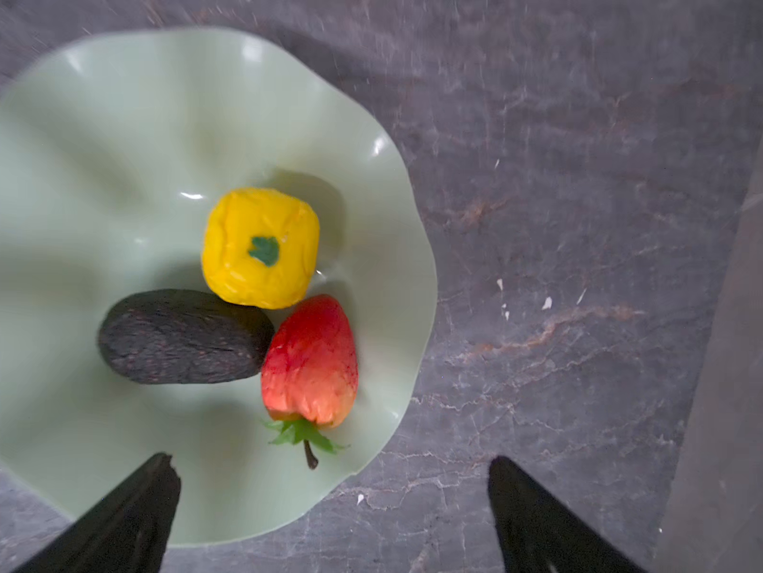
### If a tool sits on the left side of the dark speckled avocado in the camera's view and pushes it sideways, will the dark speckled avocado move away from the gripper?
no

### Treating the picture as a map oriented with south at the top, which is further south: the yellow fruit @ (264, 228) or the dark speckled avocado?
the yellow fruit

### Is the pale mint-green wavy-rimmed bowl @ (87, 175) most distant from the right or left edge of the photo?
right

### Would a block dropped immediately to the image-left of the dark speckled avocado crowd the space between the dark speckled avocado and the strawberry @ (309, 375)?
no

